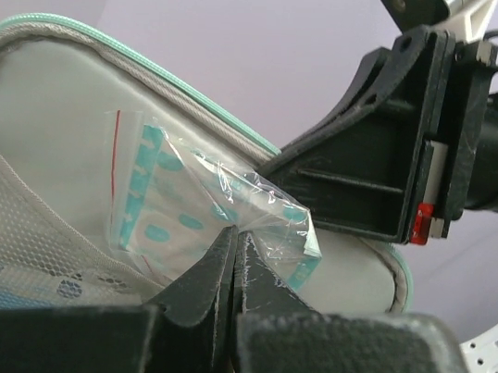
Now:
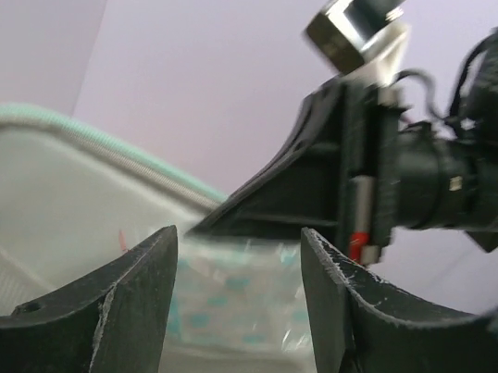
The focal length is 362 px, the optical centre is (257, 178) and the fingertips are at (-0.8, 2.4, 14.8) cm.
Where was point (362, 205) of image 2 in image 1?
[432, 174]
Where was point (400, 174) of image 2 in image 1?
[477, 144]
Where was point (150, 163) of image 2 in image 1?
[200, 101]
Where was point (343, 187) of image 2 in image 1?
[416, 151]
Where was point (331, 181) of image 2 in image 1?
[399, 145]
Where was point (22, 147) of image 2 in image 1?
[57, 63]
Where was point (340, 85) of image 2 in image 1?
[425, 36]
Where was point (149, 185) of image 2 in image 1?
[197, 126]
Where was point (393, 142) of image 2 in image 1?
[480, 107]
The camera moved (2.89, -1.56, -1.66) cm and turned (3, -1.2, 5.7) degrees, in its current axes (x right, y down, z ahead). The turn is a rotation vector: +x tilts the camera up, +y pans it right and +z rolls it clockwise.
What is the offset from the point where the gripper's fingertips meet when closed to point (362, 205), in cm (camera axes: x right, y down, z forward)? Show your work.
Match in image 1: (432, 174)
Lens distortion: small
Corrected for the turn = (432, 174) rotated by (-3, 1.2, -5.7) degrees = (441, 175)
Parallax in x = 441 − 362 = 79 px
Pixels from centre = 441 − 257 = 184 px
Depth = (focal length × move right − pixels from centre × move ahead) ÷ parallax = (362 × 2.89 − 184 × (-1.66)) ÷ 79 = (1046.18 − (-305.44)) ÷ 79 = 1351.62 ÷ 79 = 17.1 cm
Right of the camera = (x − centre x) × depth ÷ focal length = (362 − 257) × 17.1 ÷ 362 = 5.0 cm
Down from the camera = (y − centre y) × depth ÷ focal length = (205 − 178) × 17.1 ÷ 362 = 1.3 cm
From the fingertips = (right, down, depth) − fingertips = (5.0, 1.3, 17.1) − (-0.8, 2.4, 14.8) = (5.8, -1.1, 2.3) cm
Between the fingers? no
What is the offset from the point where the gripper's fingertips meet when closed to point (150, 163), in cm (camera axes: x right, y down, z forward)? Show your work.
Match in image 1: (200, 101)
Lens distortion: small
Corrected for the turn = (200, 101) rotated by (-3, 1.2, -5.7) degrees = (202, 126)
Parallax in x = 202 − 150 = 52 px
Pixels from centre = 202 − 257 = -55 px
Depth = (focal length × move right − pixels from centre × move ahead) ÷ parallax = (362 × 2.89 − (-55) × (-1.66)) ÷ 52 = (1046.18 − 91.3) ÷ 52 = 954.88 ÷ 52 = 18.4 cm
Right of the camera = (x − centre x) × depth ÷ focal length = (150 − 257) × 18.4 ÷ 362 = -5.4 cm
Down from the camera = (y − centre y) × depth ÷ focal length = (163 − 178) × 18.4 ÷ 362 = -0.8 cm
From the fingertips = (right, down, depth) − fingertips = (-5.4, -0.8, 18.4) − (-0.8, 2.4, 14.8) = (-4.6, -3.2, 3.6) cm
Between the fingers? no
